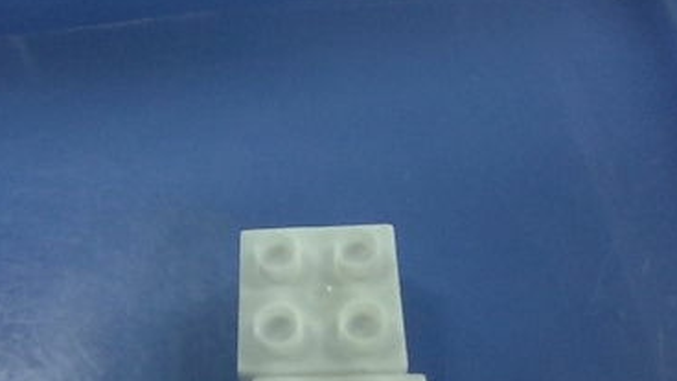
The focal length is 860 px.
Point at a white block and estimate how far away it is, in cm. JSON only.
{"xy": [317, 286], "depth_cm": 16.8}
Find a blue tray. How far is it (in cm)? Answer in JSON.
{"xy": [545, 35], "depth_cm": 23.2}
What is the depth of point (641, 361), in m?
0.175
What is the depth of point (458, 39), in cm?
23.4
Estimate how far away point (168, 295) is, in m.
0.192
